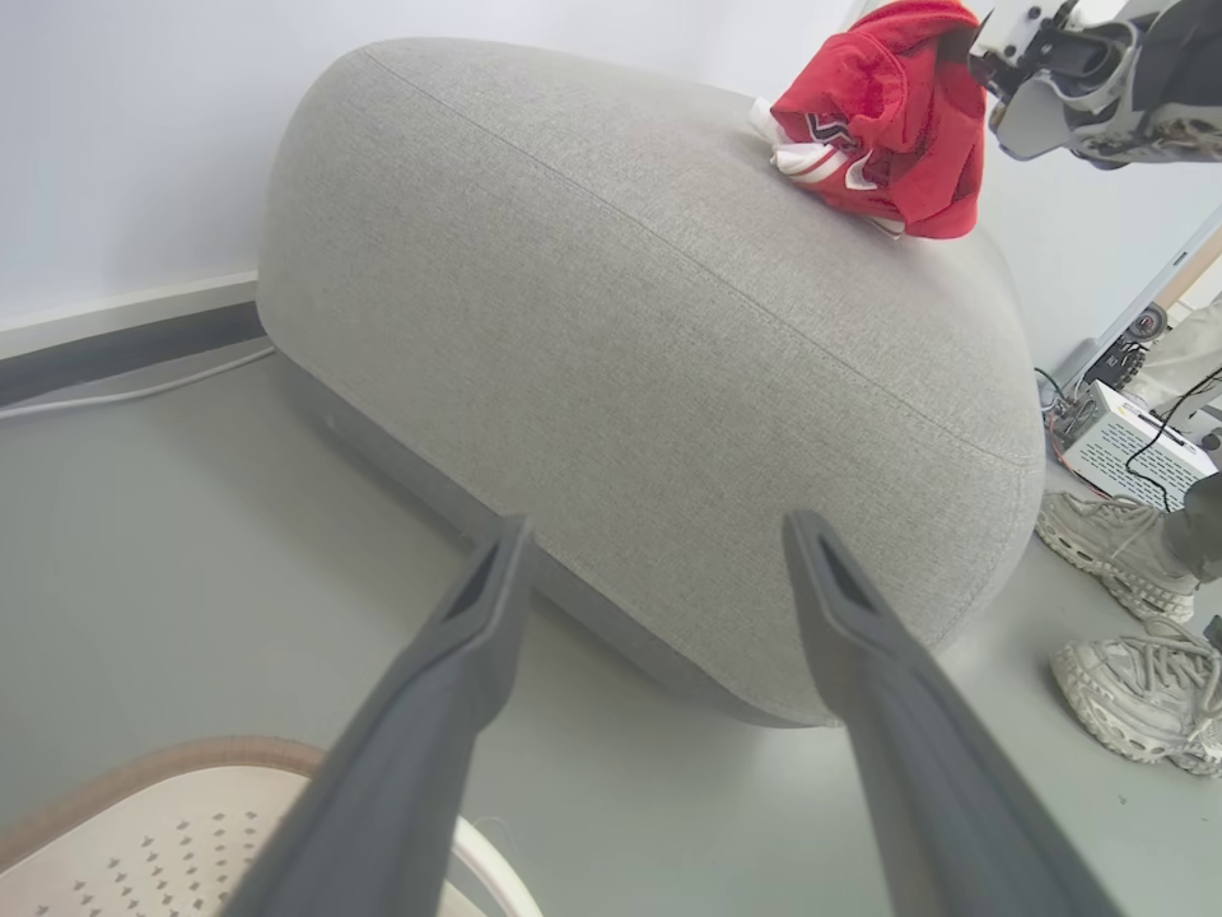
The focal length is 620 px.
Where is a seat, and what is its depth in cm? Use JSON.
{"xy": [644, 320], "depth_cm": 34.5}
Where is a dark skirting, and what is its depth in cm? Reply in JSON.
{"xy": [47, 371], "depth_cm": 47.2}
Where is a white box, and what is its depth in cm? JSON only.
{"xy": [1128, 441], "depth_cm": 126.7}
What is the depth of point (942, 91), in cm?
36.4
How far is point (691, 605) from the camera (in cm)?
39.0
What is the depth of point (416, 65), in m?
0.388
